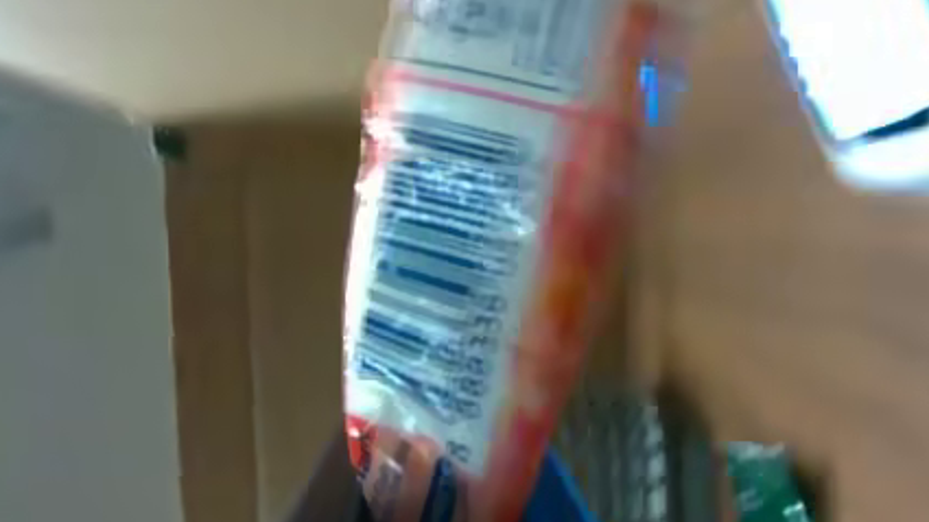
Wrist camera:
Query: What lateral correction lines the TCP up with the packet located at (508,92)?
Result: 0.006 m to the right
Query: For the hand to aim right at the packet located at (508,92), up or down according to its camera?
Result: up
Query: please estimate depth for the packet located at (508,92)
Result: 0.064 m
